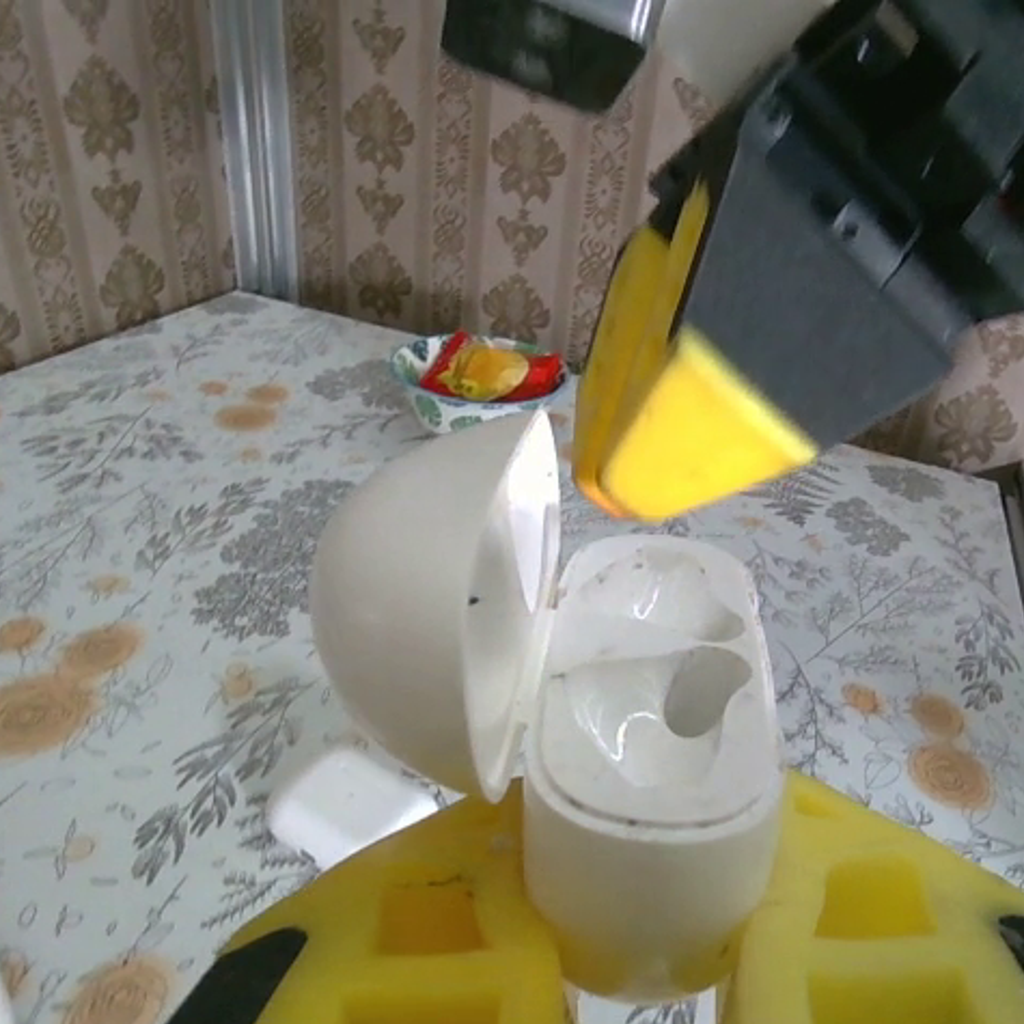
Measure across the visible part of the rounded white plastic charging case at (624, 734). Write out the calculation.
True size ≈ 4.4 cm
Endpoints: (400, 458), (758, 898)
Apparent size = √((758 - 400)² + (898 - 458)²) = 567 px
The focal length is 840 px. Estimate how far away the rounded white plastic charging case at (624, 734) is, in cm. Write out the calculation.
Depth = focal length × true size / apparent size = 840 × 4.4 / 567 = 6.5 cm
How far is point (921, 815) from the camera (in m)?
0.368
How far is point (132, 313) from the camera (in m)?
0.700
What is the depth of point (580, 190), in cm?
71.4
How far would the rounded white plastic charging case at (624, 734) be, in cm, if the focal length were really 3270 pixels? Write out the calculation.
Depth = focal length × true size / apparent size = 3270 × 4.4 / 567 = 25.4 cm
